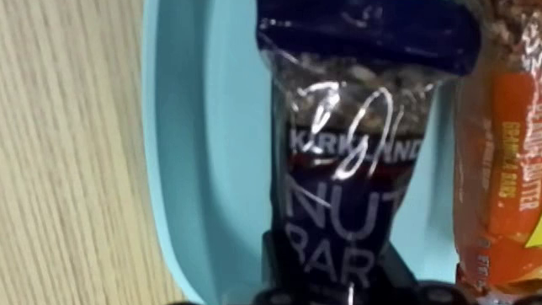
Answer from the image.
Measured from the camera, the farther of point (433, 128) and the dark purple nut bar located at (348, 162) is point (433, 128).
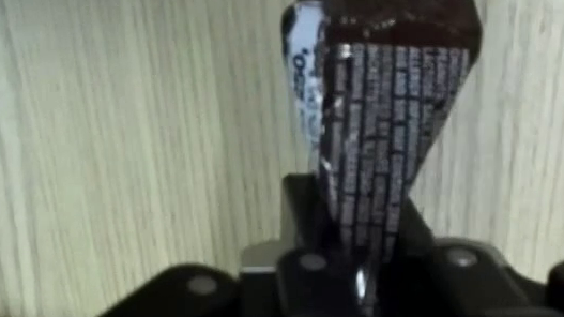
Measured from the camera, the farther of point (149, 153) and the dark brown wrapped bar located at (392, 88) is point (149, 153).
